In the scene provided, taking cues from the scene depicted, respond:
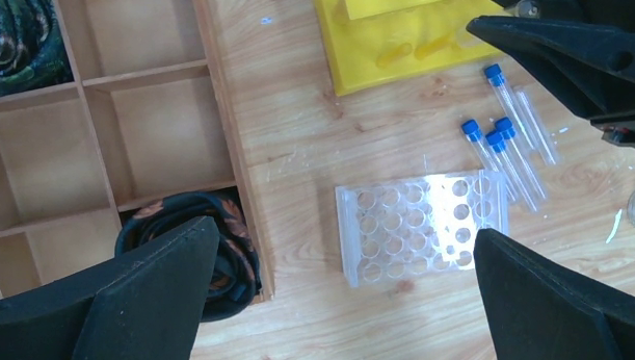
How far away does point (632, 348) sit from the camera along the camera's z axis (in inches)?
2.52

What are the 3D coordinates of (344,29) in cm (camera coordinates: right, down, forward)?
(2.1, -11.6, 34.3)

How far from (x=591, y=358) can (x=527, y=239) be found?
13.75 inches

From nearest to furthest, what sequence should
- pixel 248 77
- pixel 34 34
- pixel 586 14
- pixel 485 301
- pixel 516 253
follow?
pixel 516 253 < pixel 485 301 < pixel 586 14 < pixel 34 34 < pixel 248 77

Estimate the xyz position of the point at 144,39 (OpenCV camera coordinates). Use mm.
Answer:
(-128, -105, 340)

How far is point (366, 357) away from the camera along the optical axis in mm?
389

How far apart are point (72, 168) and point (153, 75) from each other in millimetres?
101

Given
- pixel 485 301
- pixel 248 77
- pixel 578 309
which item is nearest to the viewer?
pixel 578 309

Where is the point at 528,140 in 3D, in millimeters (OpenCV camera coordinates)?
(186, -34, 382)

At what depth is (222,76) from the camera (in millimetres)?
335

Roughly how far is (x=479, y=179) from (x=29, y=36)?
1.090 ft

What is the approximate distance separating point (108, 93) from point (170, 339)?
27.0 centimetres

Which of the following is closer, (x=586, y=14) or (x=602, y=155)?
(x=586, y=14)

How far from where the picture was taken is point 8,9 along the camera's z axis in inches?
10.91

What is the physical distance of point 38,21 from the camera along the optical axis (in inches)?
11.39

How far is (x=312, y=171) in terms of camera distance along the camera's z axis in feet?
1.204

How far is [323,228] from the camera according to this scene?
374mm

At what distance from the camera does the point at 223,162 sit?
356mm

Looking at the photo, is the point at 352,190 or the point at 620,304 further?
the point at 352,190

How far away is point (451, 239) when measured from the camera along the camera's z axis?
1.174ft

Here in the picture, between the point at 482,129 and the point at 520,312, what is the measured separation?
0.296 meters

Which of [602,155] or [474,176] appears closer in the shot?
[474,176]

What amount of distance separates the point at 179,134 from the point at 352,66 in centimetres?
14.4
